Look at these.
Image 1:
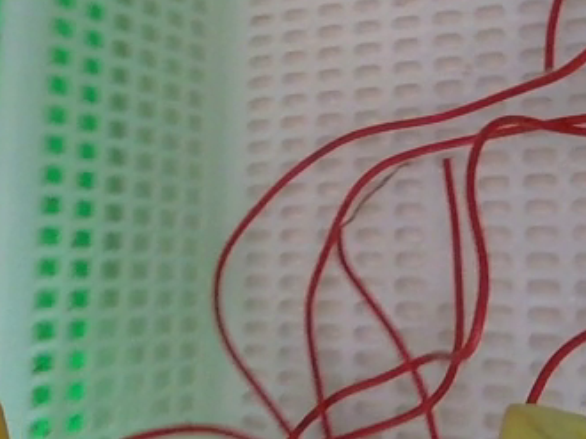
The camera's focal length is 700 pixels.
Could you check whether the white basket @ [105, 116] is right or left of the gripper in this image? Left.
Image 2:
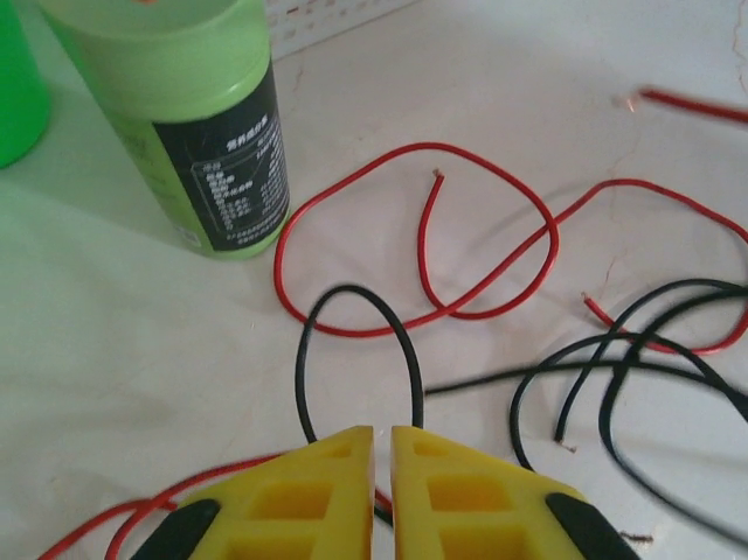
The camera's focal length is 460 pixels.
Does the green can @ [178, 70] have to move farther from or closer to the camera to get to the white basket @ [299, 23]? Farther.
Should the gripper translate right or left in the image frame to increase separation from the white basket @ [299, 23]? Right.
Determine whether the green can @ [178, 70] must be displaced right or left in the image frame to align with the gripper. Right.
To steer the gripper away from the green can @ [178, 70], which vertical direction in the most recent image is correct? Down.
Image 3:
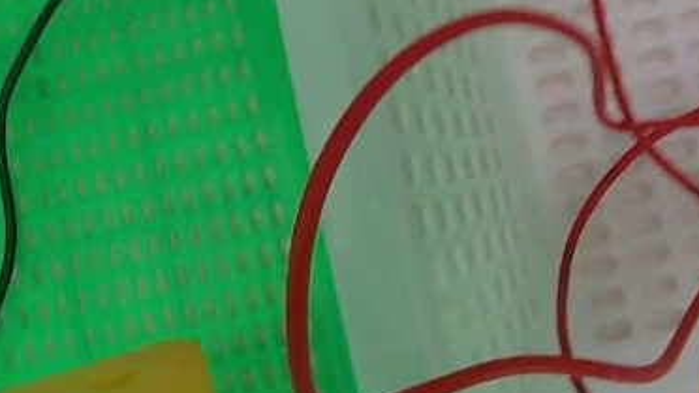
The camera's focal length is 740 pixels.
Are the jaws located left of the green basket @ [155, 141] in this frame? No.
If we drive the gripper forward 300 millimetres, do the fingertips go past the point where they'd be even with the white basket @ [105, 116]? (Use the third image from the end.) Yes.
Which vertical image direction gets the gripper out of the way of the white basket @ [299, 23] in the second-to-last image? Down.
